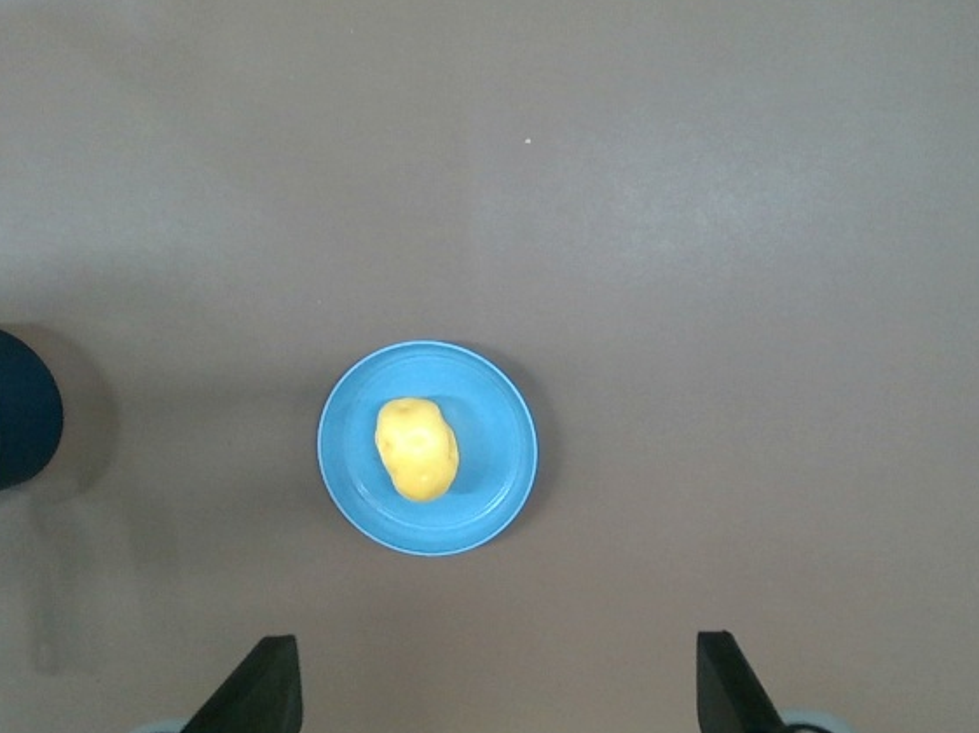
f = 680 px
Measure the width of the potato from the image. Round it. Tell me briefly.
The width across the potato works out to 6 cm.
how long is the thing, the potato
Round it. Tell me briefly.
The length of the potato is about 9 cm.
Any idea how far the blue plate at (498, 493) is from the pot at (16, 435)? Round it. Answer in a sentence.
The 3D distance between the blue plate and the pot comes to 42 cm.
